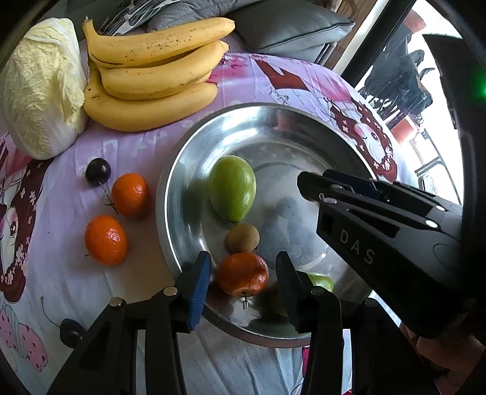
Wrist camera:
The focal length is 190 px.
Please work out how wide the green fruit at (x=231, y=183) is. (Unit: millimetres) 39 millimetres
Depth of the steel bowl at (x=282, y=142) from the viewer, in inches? 8.1 inches
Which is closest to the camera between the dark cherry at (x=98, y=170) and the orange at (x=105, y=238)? the orange
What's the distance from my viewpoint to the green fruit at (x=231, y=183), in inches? 5.5 inches
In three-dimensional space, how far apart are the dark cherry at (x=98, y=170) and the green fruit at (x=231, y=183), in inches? 5.0 inches
